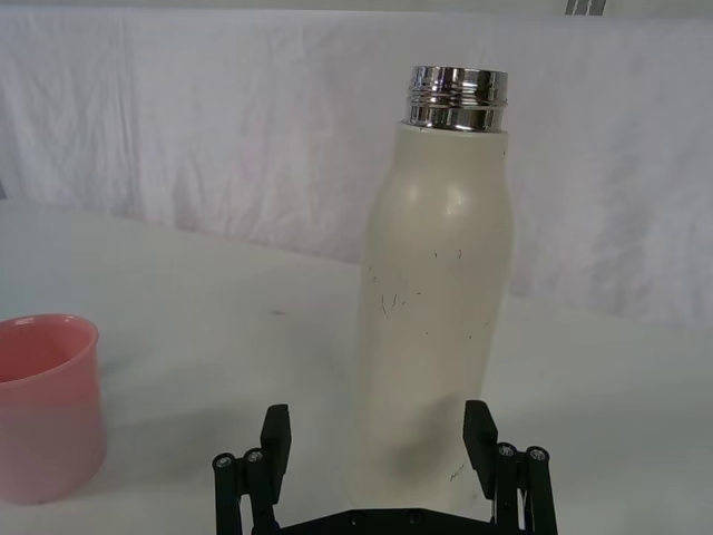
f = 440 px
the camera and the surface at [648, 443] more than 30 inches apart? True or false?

false

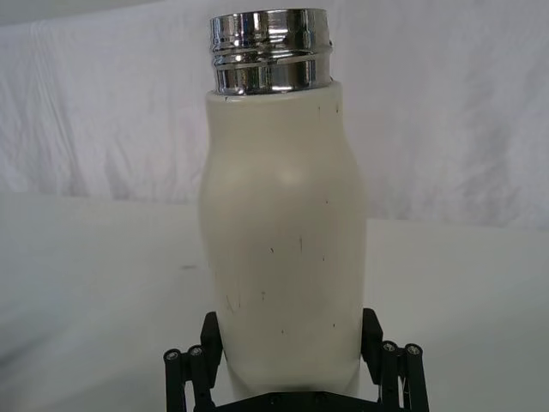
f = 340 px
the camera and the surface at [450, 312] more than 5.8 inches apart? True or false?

true

